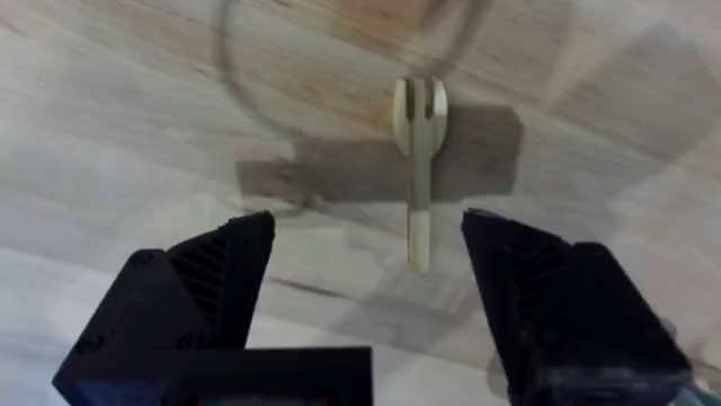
Between the point at (213, 16) and the small pale wooden fork at (417, 169), the nearer to the camera turns out to be the point at (213, 16).
Of the faint round pink plate at (328, 56) and the point at (30, 220), the more remote from the camera is the point at (30, 220).
From the camera's viewpoint, the closer of the point at (361, 257) and the point at (138, 16) is the point at (138, 16).
The estimated distance from the small pale wooden fork at (417, 169) to the faint round pink plate at (328, 56) is 70 mm.
The point at (472, 97) lies at roughly 196 mm from the camera.
From the viewpoint of this photo, the point at (45, 111) is 203 mm away.
The distance from the point at (30, 220) to the point at (138, 16) is 145 mm.
